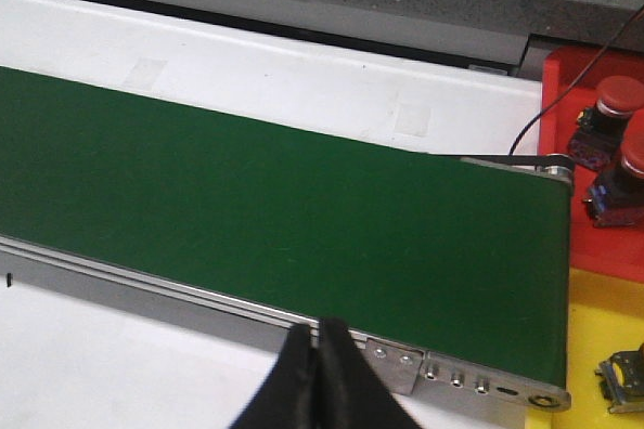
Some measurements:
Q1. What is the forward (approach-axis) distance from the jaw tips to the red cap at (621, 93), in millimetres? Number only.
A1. 322

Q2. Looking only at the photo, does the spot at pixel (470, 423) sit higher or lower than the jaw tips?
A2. lower

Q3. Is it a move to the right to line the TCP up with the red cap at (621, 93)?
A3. yes

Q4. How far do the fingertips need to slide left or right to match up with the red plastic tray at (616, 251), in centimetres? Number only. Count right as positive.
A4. 22.9

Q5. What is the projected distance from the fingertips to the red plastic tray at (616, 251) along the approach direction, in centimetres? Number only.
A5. 28.4

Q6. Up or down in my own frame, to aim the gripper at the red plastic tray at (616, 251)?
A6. down

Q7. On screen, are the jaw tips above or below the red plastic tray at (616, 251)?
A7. below

